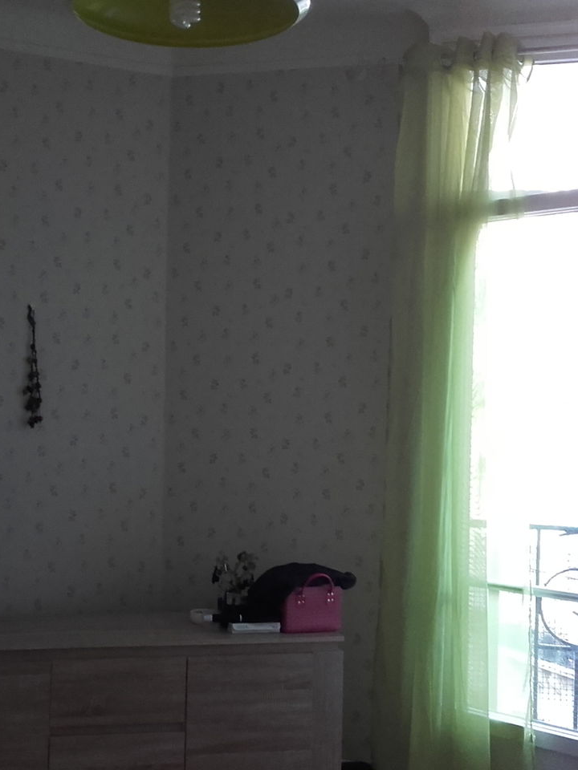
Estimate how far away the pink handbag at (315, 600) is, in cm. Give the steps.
Endpoints: (283, 604), (342, 604)
Actual span ≈ 18.6 cm
Span in pixels = 342 − 283 = 59 px
Focal length ≈ 1070 px
Depth = focal length × actual span ÷ span in pixels = 1070 × 18.6 ÷ 59 = 337.3 cm
